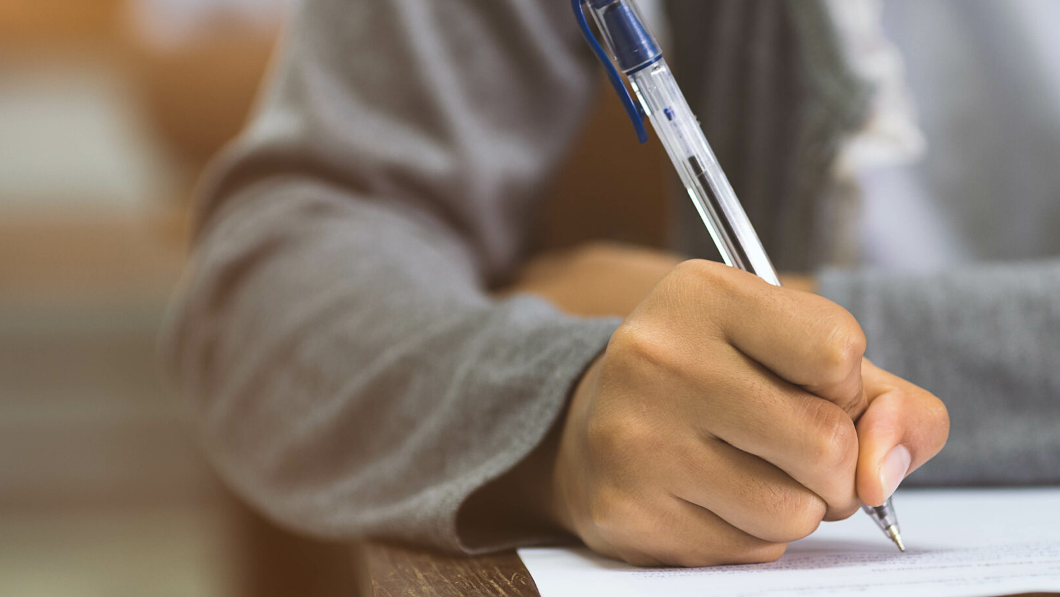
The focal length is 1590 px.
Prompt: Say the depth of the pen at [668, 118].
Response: About 350 millimeters

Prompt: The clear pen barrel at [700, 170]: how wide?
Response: About 9 millimeters

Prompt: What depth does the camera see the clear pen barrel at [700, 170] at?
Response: About 350 millimeters

